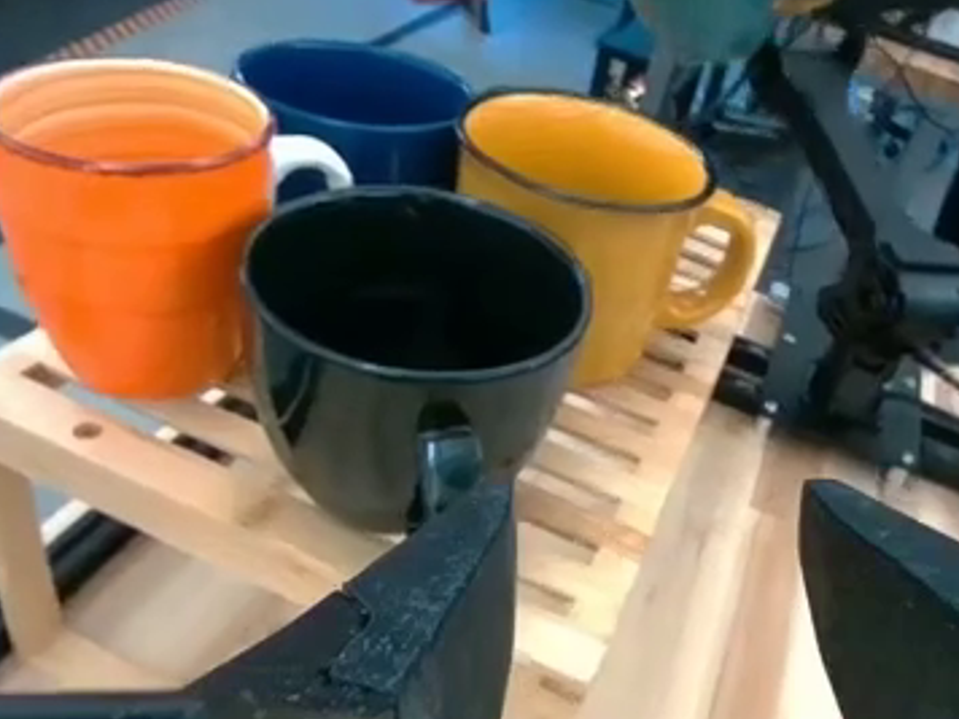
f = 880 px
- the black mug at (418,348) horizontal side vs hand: left
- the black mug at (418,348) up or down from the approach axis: down
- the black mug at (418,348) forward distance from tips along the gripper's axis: 8 inches
